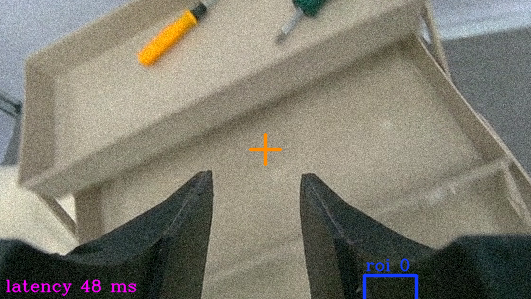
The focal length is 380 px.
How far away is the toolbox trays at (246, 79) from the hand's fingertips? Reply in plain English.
It's 16.1 cm.
